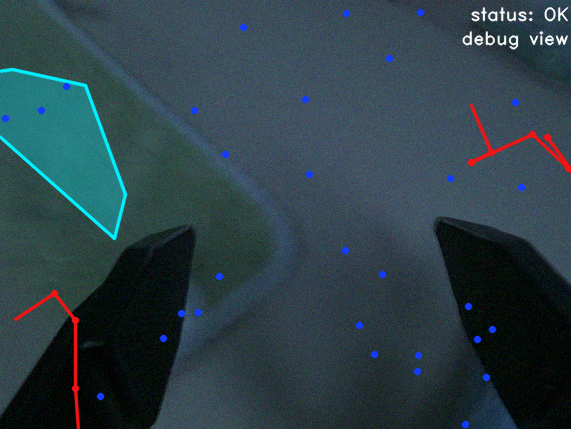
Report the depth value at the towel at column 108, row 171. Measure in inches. 6.9 in.
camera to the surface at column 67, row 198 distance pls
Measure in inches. 6.3 in.
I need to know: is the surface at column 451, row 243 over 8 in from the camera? No.
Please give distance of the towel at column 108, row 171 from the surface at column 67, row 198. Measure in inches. 0.9 in.
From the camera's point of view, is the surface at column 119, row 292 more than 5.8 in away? No.
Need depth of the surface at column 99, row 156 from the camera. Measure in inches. 7.0 in.
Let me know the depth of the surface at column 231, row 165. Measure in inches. 7.5 in.
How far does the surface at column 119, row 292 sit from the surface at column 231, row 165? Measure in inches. 5.2 in.
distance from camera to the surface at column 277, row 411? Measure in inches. 4.5 in.
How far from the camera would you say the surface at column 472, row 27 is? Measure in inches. 15.2 in.
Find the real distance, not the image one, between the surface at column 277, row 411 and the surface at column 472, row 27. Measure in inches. 17.2 in.
